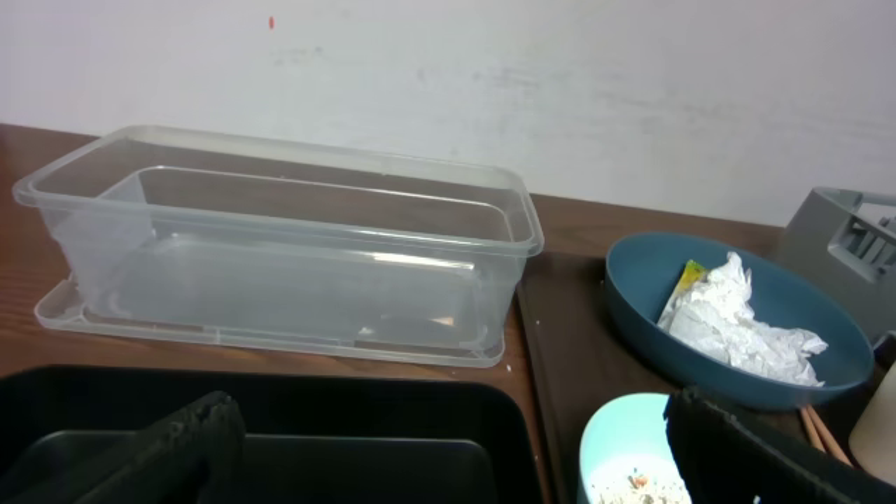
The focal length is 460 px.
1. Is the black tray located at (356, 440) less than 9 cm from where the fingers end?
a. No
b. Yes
a.
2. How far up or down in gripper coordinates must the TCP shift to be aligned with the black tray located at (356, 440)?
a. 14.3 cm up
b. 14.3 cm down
b.
